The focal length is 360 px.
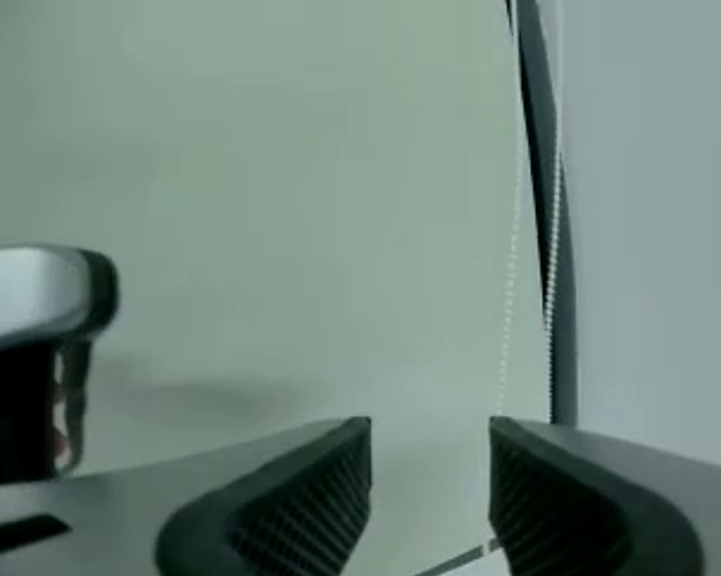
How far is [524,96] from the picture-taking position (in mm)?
344

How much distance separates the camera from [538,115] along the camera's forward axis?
342mm

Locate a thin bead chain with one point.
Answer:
[553, 270]

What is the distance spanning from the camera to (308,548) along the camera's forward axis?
0.082 meters

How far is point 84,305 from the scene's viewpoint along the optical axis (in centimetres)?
9.7

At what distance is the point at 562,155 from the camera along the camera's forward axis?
347mm
